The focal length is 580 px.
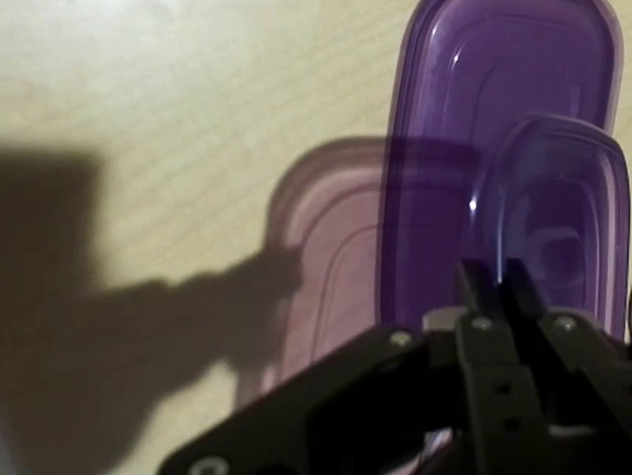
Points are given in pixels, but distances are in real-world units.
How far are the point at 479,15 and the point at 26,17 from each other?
19.1 cm

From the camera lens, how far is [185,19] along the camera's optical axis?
0.222 meters

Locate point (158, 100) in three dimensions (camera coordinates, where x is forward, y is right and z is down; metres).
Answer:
(0.227, -0.058, -0.052)

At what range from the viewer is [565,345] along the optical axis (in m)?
0.114

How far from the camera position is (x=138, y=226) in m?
0.239

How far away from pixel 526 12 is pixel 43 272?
0.249 meters

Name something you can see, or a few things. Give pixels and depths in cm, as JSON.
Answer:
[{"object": "dark purple lid", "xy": [560, 193], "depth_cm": 18.1}]

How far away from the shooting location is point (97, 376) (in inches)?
9.85

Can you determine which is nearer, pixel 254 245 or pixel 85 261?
pixel 85 261

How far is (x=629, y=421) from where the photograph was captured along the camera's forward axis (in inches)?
3.34

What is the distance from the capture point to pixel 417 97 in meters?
0.274

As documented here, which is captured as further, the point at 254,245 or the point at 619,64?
the point at 619,64

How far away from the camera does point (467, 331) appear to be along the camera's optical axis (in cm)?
12.2

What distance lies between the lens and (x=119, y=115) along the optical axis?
0.223 m

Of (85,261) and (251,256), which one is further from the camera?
(251,256)

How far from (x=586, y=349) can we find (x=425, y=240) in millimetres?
180

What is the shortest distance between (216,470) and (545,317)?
78 mm

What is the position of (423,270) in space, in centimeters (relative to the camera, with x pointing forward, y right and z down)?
(29.4, 5.5, 1.7)
